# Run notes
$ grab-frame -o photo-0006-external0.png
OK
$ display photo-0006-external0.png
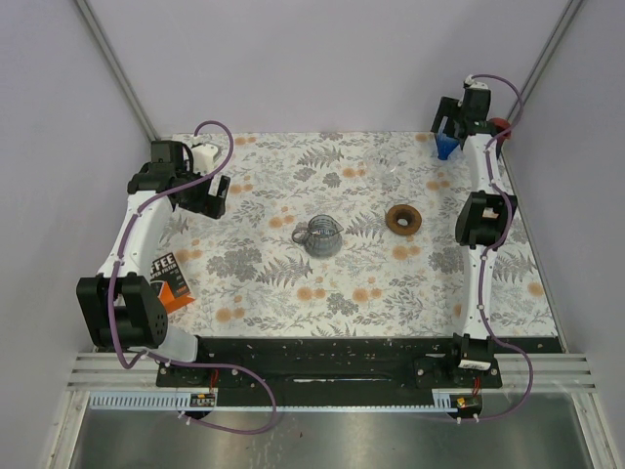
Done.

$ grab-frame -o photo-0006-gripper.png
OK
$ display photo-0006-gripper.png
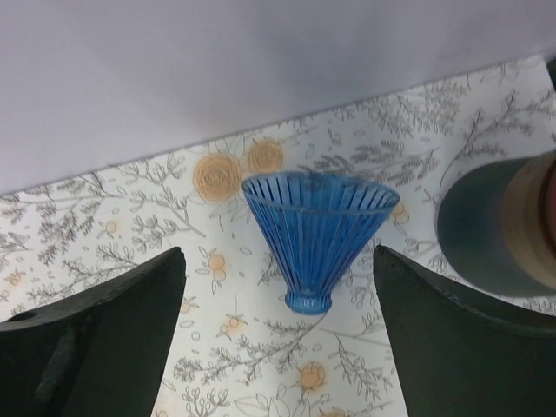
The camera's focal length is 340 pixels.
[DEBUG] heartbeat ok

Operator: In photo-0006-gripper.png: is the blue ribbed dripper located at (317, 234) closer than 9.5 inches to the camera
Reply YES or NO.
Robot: YES
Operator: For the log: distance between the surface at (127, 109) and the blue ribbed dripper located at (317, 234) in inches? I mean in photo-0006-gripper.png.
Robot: about 5.3 inches
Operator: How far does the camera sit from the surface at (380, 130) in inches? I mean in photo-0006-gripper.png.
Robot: about 9.9 inches
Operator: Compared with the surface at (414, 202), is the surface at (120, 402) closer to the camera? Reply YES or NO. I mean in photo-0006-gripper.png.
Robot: YES
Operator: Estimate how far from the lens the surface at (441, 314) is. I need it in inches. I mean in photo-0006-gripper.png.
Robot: about 3.4 inches
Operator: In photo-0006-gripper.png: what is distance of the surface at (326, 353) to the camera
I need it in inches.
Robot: about 9.5 inches
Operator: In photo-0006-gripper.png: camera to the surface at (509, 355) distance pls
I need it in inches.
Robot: about 2.4 inches
